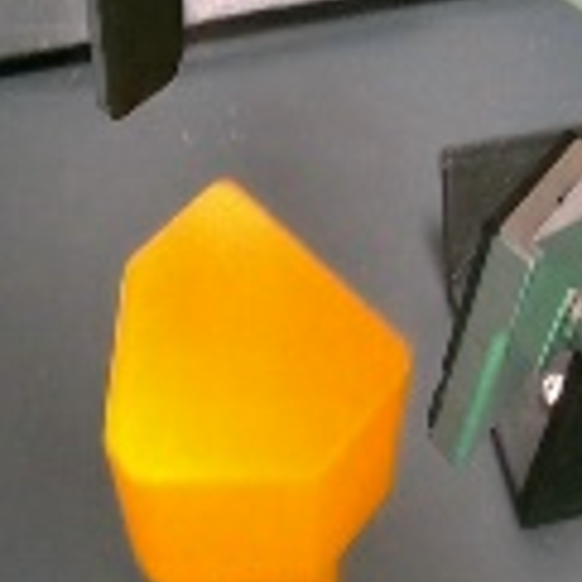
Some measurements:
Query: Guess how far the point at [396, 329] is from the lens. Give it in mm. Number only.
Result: 299
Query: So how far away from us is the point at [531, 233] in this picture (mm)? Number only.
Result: 109
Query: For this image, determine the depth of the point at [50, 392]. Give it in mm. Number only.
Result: 283
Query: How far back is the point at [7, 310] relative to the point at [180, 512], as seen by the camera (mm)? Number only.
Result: 145
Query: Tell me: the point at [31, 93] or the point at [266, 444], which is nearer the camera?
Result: point at [266, 444]
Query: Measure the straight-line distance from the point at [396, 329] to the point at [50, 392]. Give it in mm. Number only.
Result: 136
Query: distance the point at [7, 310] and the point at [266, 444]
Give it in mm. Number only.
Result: 186
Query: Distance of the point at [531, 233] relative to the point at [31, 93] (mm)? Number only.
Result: 317
